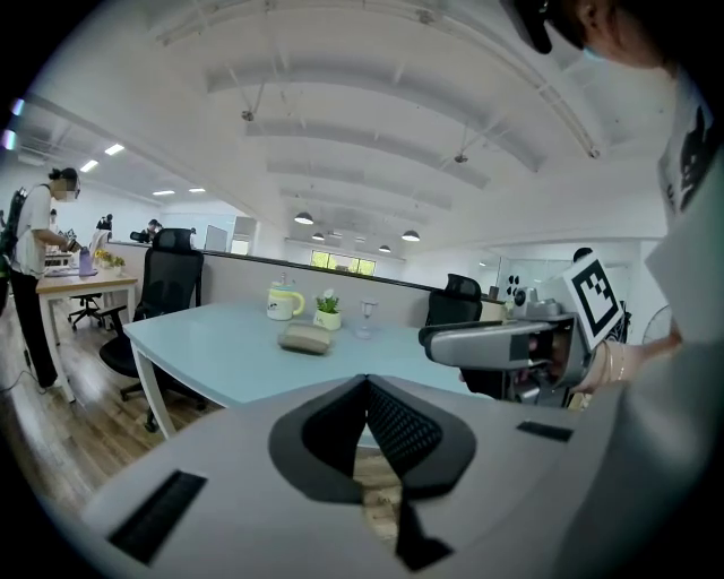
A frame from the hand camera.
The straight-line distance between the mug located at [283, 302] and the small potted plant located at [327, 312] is 20.5 centimeters.
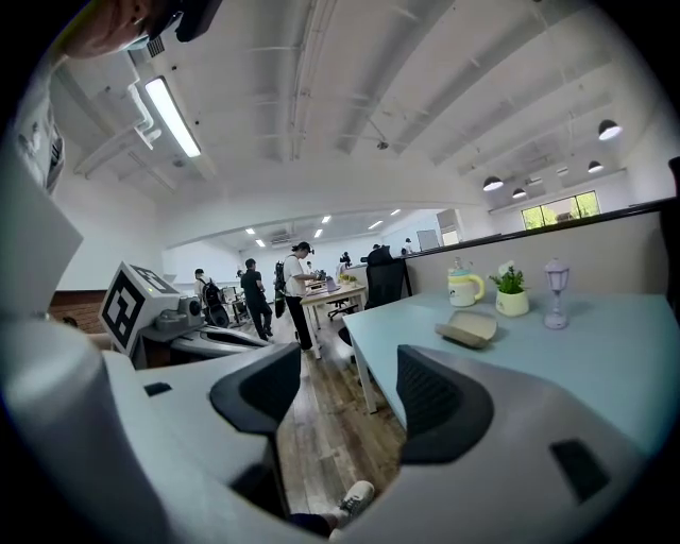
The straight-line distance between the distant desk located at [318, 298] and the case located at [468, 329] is 161.1 centimeters.
